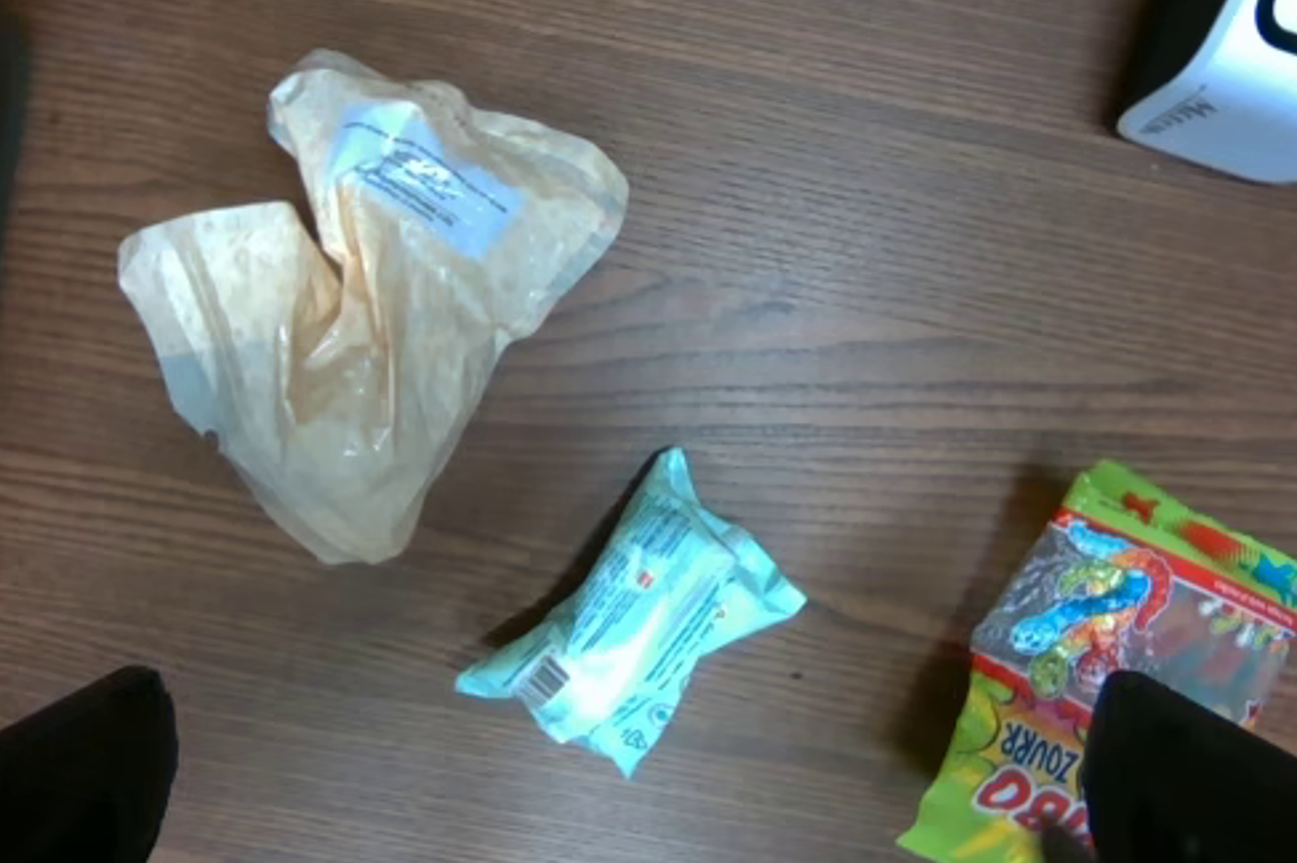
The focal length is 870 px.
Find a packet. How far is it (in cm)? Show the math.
Location: (688, 587)
Edges: (547, 734), (734, 527)
Size in pixels = √((734 − 547)² + (734 − 527)²) = 279 px
True size ≈ 11.3 cm
Depth = focal length × true size ÷ size in pixels = 870 × 11.3 ÷ 279 = 35.2 cm
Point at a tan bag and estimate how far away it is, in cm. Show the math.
Location: (328, 360)
Edges: (223, 454), (465, 99)
Size in pixels = √((465 − 223)² + (454 − 99)²) = 430 px
True size ≈ 16.0 cm
Depth = focal length × true size ÷ size in pixels = 870 × 16.0 ÷ 430 = 32.4 cm
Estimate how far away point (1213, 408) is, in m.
0.390
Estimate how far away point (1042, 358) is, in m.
0.384
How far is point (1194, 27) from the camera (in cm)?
33.2
